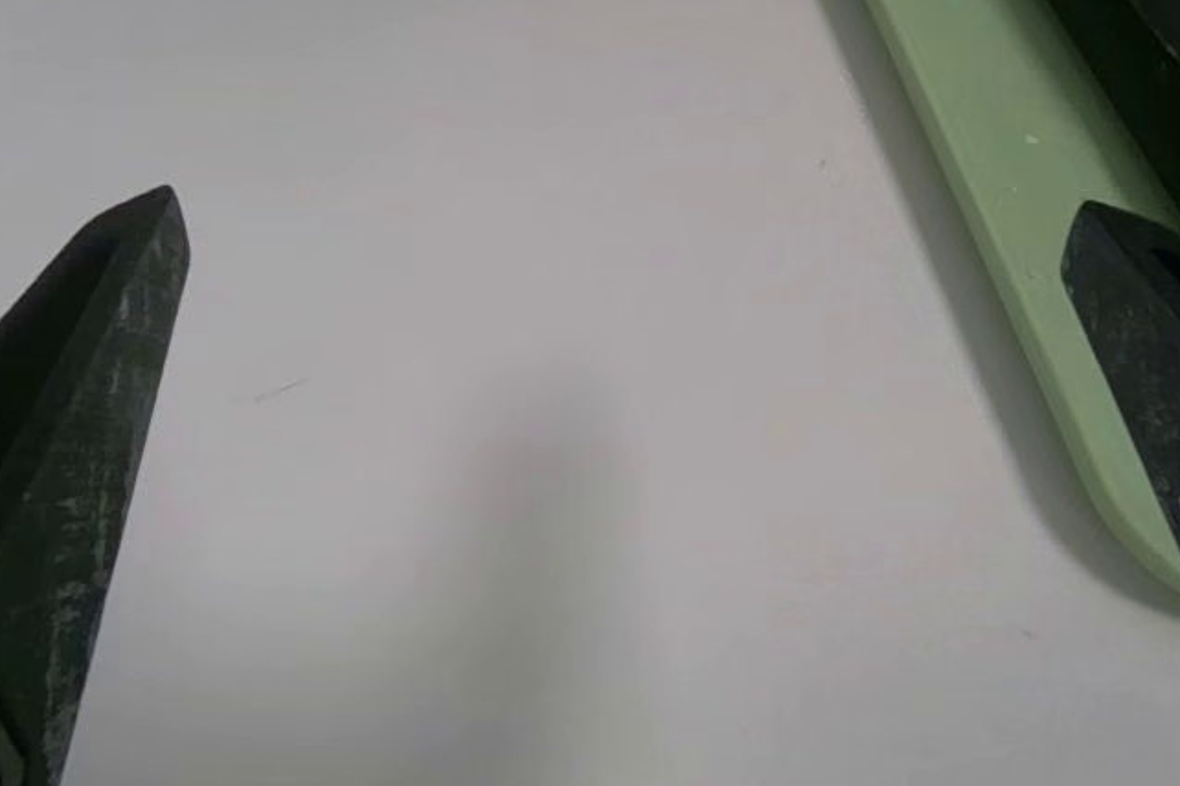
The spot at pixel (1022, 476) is 0.000 m above the table.
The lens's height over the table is 0.227 m.
